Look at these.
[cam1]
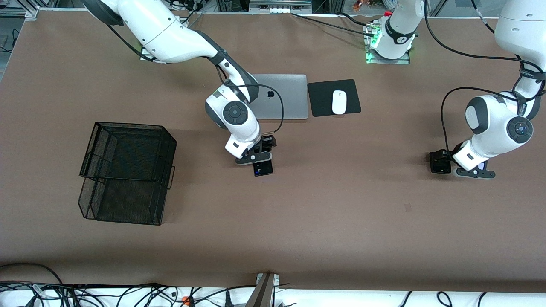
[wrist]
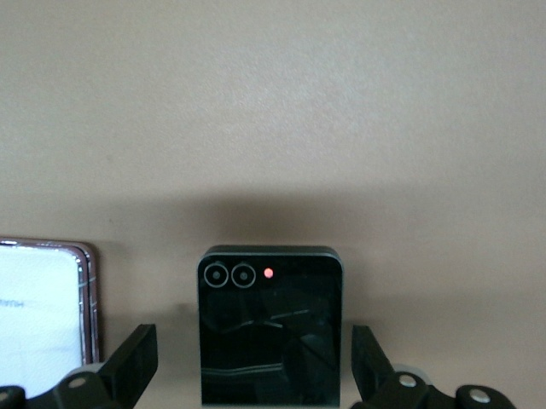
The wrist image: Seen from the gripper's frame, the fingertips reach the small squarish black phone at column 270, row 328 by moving 0.008 m right, 0.005 m up and 0.006 m back.
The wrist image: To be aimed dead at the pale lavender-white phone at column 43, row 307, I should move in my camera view up.
